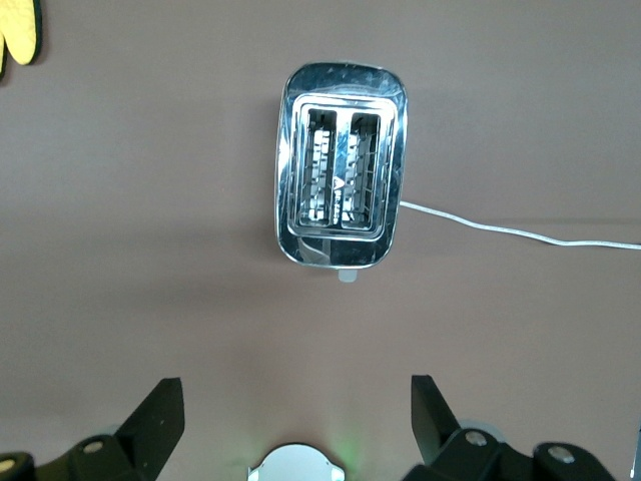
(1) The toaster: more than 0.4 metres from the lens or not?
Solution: yep
